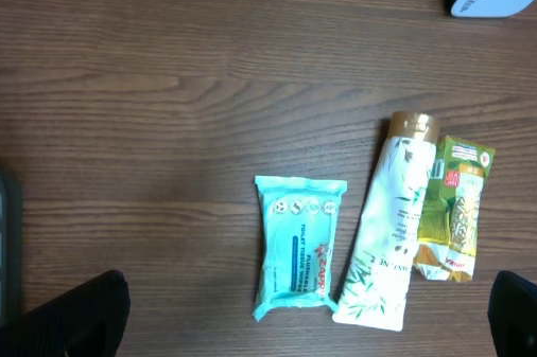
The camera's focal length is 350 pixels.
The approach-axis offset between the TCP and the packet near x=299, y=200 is 20.3 centimeters.
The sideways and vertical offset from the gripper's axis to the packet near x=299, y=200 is 0.3 centimeters to the left and 9.5 centimeters down.
